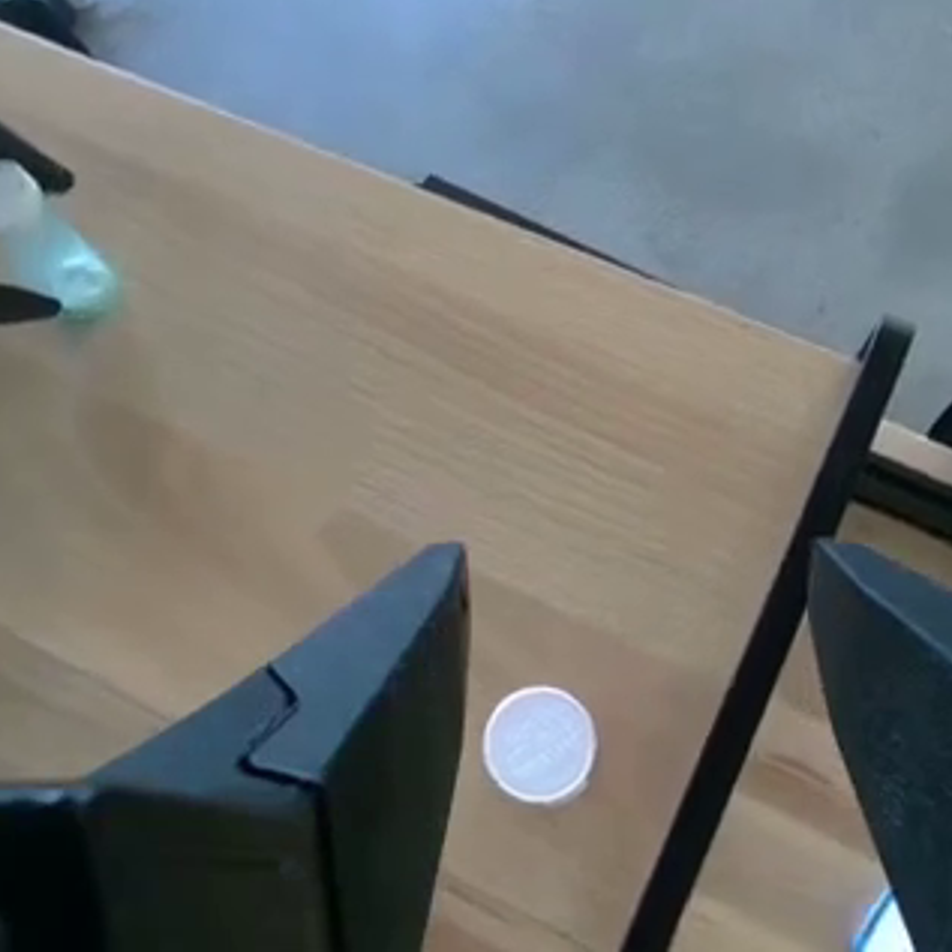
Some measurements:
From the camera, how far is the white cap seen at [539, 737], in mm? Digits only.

229

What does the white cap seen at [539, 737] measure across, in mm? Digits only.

26

